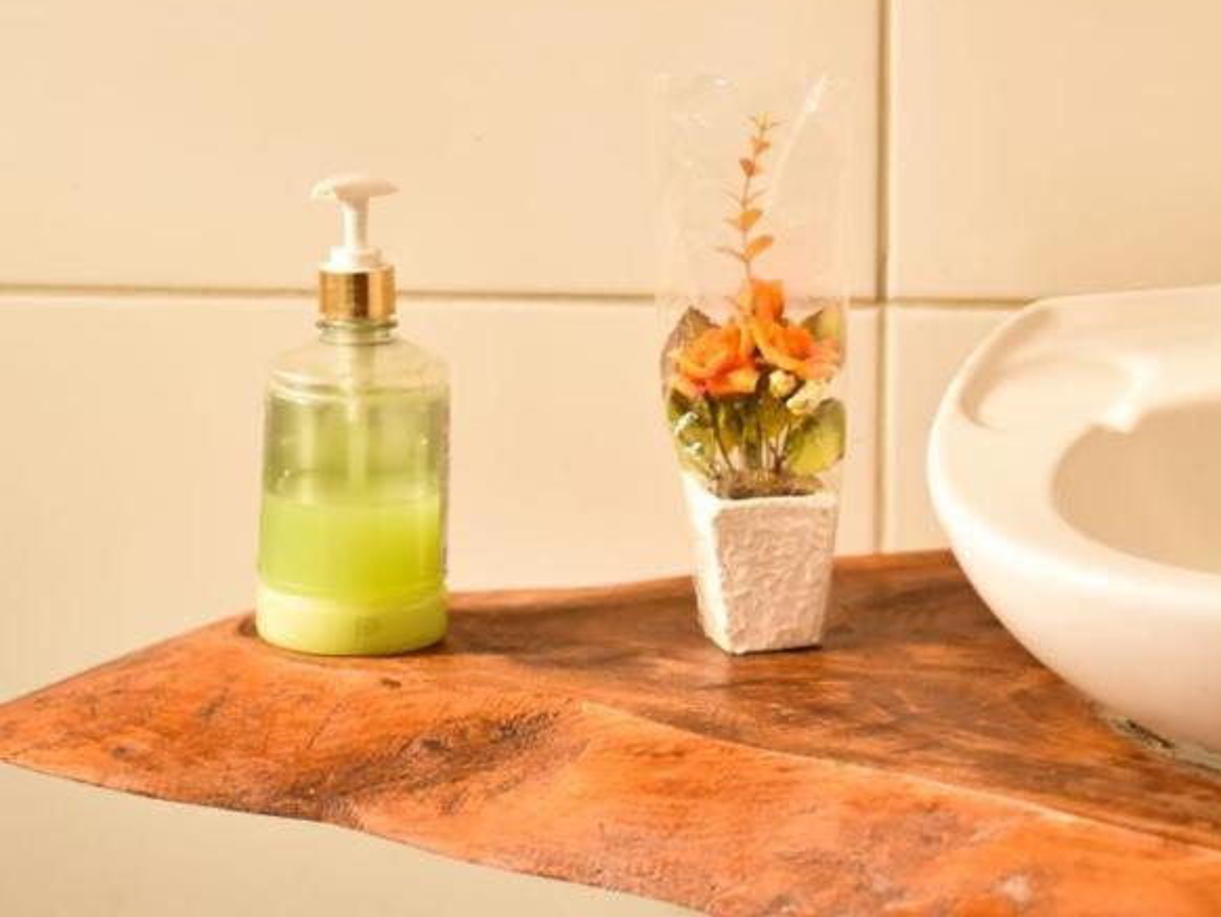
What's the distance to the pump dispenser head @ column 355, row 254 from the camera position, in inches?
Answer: Its depth is about 50 inches.
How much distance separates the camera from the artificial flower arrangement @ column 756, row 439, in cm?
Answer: Maybe 128 centimetres.
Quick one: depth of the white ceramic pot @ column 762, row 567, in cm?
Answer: I'd estimate 128 centimetres.
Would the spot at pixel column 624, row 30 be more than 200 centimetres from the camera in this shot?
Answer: No.
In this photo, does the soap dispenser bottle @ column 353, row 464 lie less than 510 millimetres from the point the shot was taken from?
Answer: No.
